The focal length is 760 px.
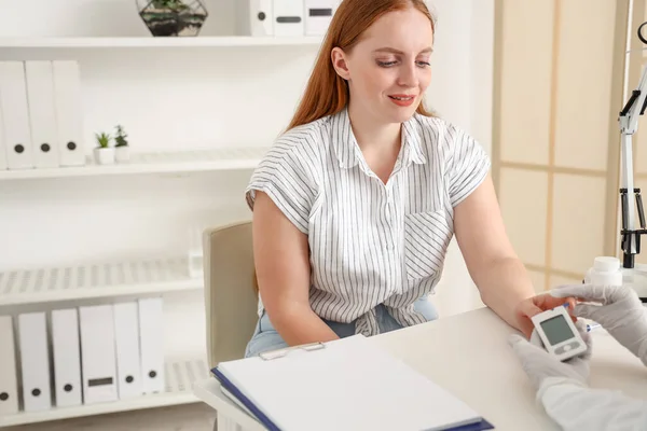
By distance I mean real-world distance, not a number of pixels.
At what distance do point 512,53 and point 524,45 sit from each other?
2.3 inches

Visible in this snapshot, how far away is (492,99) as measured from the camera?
2840mm

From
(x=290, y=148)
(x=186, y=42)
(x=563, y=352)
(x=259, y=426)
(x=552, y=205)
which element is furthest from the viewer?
(x=552, y=205)

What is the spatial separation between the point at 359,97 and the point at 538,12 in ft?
4.52

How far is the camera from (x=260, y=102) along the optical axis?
105 inches

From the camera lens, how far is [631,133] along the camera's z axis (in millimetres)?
1398

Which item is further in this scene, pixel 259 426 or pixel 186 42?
pixel 186 42

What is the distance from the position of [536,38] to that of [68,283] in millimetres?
1779

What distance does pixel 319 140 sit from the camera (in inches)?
61.6

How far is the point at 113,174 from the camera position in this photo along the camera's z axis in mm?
2387

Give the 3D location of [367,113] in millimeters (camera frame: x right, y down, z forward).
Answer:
(89, -209, 1565)

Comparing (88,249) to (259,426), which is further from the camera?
(88,249)

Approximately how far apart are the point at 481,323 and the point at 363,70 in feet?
1.79

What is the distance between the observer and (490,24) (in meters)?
2.80

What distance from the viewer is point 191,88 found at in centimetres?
260

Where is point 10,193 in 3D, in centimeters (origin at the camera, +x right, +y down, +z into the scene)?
(-103, -7, 251)

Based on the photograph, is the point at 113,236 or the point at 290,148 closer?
the point at 290,148

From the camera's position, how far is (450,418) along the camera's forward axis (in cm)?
86

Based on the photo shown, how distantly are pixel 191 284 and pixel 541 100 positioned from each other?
1366mm

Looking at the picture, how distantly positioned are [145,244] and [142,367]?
1.40 feet

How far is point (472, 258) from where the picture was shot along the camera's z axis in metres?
1.56

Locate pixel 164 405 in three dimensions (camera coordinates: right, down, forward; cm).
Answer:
(-56, 67, 268)

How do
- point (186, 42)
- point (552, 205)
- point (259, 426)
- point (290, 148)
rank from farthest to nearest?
point (552, 205) → point (186, 42) → point (290, 148) → point (259, 426)
